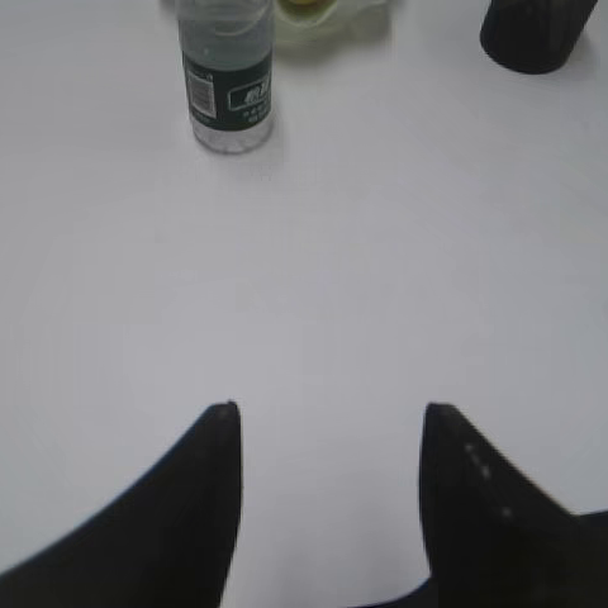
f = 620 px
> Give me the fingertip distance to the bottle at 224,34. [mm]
304
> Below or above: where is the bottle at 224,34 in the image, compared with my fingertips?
above
